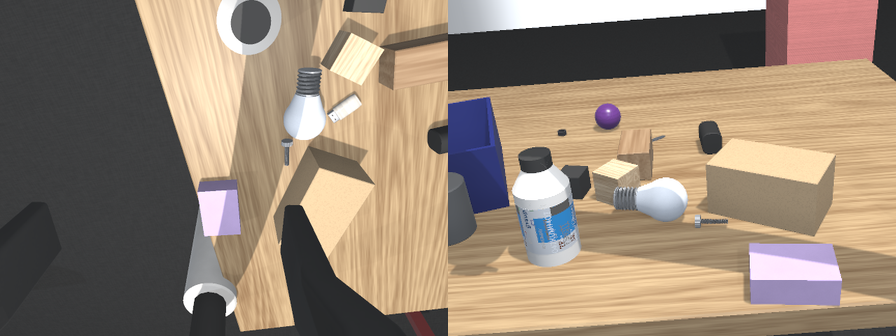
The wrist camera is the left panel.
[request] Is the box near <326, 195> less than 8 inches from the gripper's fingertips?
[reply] No
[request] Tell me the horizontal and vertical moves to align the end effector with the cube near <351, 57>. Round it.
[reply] Right by 5 inches, up by 1 inch
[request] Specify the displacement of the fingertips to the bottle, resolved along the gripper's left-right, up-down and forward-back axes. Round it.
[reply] Right by 1 inch, up by 2 inches, forward by 7 inches
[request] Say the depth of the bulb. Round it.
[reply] Roughly 13 inches
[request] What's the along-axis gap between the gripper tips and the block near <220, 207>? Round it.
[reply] Roughly 11 inches
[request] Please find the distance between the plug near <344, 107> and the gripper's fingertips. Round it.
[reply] Roughly 13 inches
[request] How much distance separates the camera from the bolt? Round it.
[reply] Roughly 15 inches
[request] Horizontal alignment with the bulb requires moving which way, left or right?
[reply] Right
